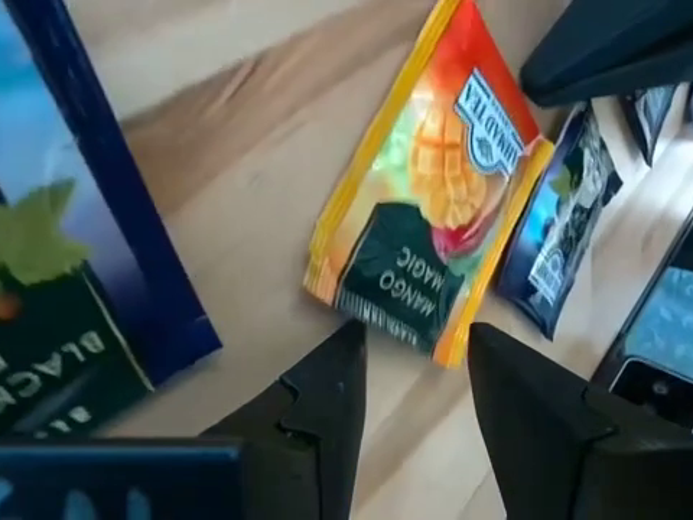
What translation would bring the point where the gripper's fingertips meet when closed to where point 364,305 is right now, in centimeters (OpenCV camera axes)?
(-1.4, -0.9, 0.6)

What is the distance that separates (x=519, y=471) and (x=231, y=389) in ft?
0.190

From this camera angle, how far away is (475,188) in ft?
0.422

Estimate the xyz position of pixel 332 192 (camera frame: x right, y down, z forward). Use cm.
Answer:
(-0.3, -1.5, 10.6)

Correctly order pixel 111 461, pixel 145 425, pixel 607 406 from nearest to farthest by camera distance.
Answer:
1. pixel 111 461
2. pixel 607 406
3. pixel 145 425

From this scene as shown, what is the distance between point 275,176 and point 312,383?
0.140ft

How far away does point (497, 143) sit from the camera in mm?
131

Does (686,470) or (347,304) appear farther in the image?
(347,304)

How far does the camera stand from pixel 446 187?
0.399ft

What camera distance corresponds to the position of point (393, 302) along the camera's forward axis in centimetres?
11.9

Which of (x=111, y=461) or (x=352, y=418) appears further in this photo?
(x=352, y=418)

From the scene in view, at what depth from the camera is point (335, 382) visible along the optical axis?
7.4cm

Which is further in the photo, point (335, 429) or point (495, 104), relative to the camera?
point (495, 104)

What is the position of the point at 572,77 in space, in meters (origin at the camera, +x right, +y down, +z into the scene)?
(0.062, -0.050, 0.123)

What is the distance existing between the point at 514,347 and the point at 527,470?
23 mm

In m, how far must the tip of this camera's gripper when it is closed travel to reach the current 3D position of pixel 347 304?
0.021

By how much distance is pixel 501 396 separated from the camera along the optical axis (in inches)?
3.26

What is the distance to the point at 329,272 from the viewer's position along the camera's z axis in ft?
0.346

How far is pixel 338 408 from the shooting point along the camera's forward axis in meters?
0.069

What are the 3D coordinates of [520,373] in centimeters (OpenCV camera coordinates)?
(2.9, 1.9, 7.7)

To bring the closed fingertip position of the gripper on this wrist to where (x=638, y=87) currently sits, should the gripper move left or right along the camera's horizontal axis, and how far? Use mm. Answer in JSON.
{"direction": "right", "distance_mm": 60}

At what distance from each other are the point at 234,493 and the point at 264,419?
27 millimetres

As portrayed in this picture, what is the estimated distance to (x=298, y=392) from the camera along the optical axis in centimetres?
7.0

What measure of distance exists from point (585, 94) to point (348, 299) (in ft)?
0.288

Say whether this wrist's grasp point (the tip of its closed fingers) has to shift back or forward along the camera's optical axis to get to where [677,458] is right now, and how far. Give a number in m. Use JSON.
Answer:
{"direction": "back", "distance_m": 0.067}

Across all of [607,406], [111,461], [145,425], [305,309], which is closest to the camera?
[111,461]
